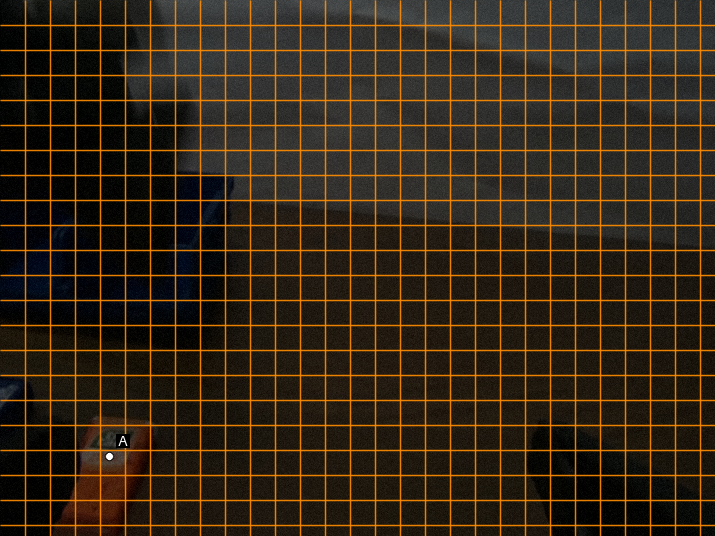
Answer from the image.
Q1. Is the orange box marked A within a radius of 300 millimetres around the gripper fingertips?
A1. Yes.

